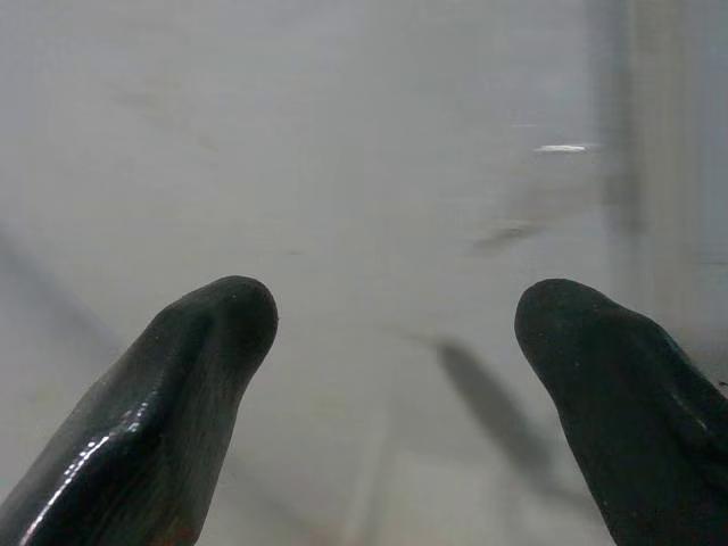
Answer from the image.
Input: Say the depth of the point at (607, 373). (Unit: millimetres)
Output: approximately 73 mm
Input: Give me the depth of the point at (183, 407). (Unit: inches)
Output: approximately 2.5 in
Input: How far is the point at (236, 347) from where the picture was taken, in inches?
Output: approximately 3.3 in
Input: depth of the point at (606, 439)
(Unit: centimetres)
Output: approximately 7.5 cm
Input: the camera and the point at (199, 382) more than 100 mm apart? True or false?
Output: false
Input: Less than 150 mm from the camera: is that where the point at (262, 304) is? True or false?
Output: true
